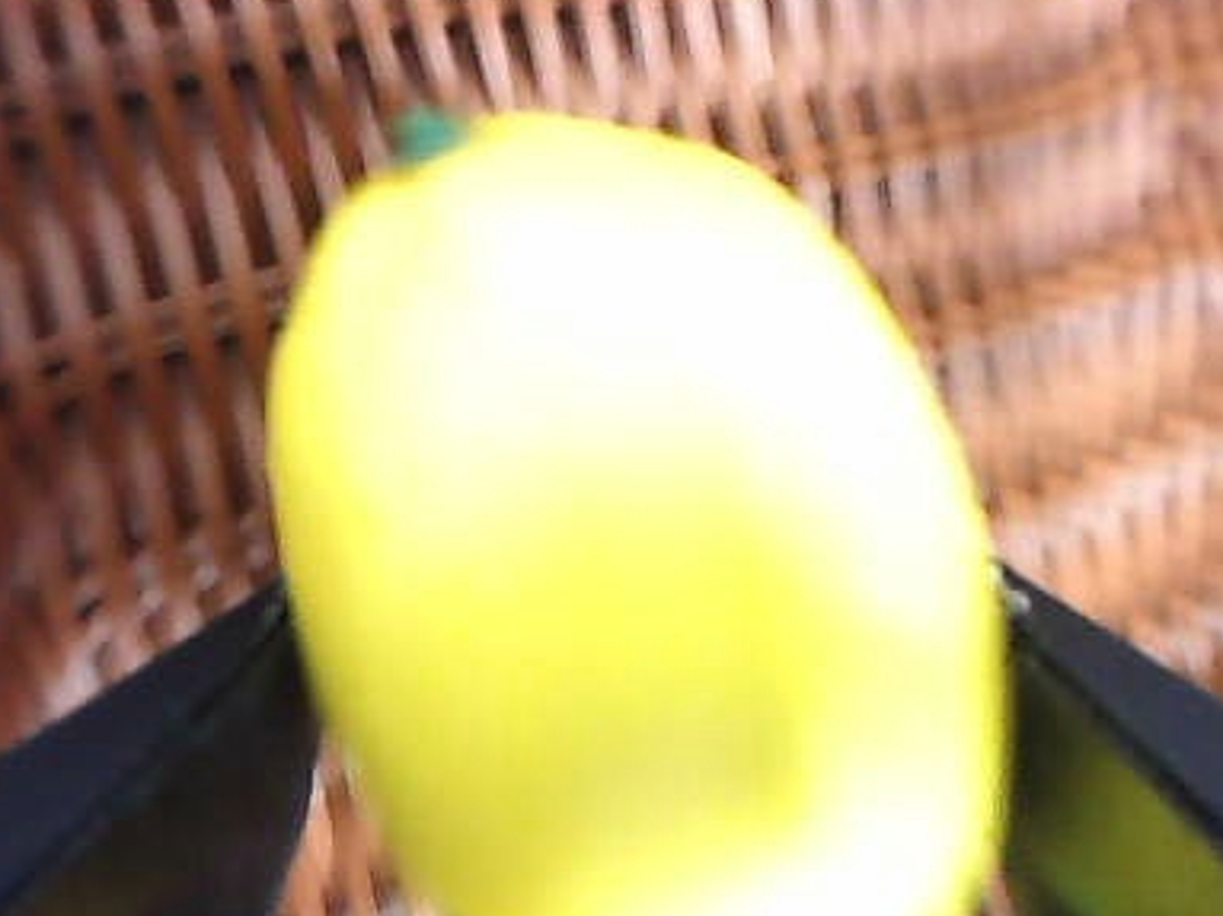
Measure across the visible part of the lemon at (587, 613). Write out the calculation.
True size ≈ 5.1 cm
Endpoints: (324, 719), (967, 462)
Apparent size = √((967 - 324)² + (719 - 462)²) = 692 px
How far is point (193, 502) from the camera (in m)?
0.14
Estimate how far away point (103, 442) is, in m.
0.14
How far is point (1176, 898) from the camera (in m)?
0.09
